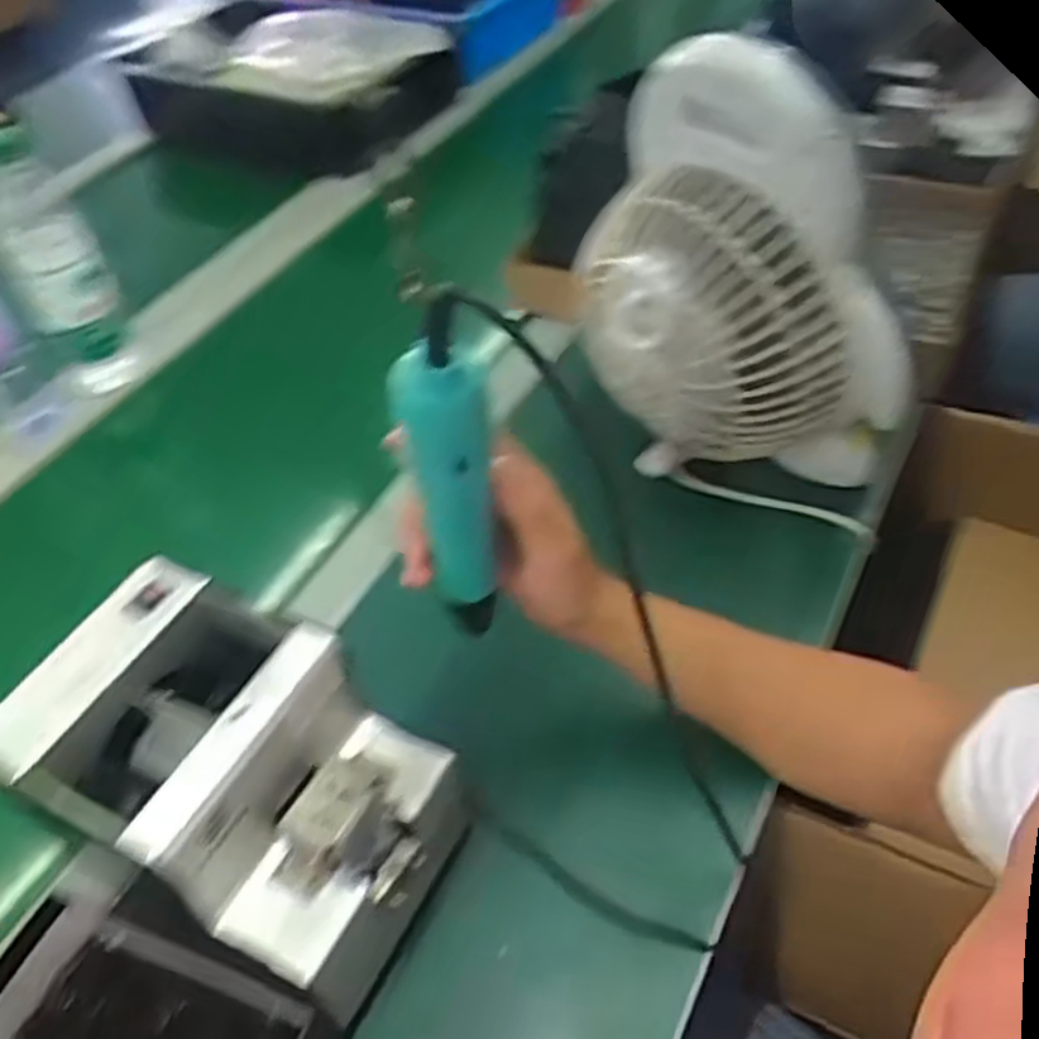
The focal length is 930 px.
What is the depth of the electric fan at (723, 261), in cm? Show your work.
Opposite edges: (719, 31), (829, 485)
Physical size ≈ 30.2 cm
Size in pixels = √((829 - 719)² + (485 - 31)²) = 467 px
Distance from the camera = focal length · physical size / size in pixels = 930 · 30.2 / 467 = 60.1 cm
